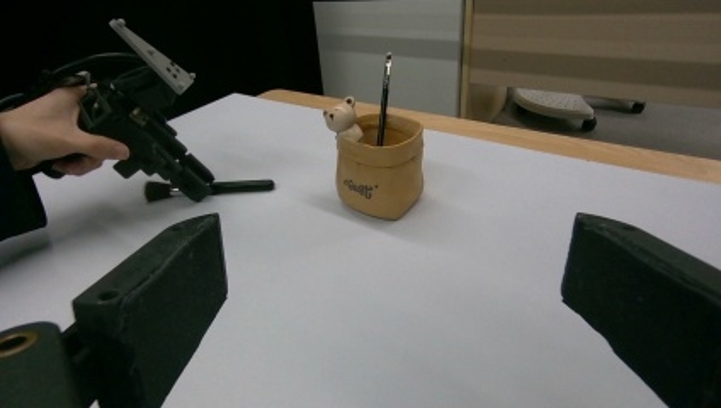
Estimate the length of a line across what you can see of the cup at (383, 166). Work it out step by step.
Physical size ≈ 7.7 cm
Endpoints: (338, 164), (423, 168)
Size in the image = √((423 - 338)² + (168 - 164)²) = 85 px
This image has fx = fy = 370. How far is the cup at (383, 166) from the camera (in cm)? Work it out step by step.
Distance from the camera = focal length × physical size / size in the image = 370 × 7.7 / 85 = 33.5 cm
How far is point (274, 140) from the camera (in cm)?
51.9
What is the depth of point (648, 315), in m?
0.071
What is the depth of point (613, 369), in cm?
21.0
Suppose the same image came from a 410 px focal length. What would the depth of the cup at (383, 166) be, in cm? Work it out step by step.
Distance from the camera = focal length × physical size / size in the image = 410 × 7.7 / 85 = 37.1 cm
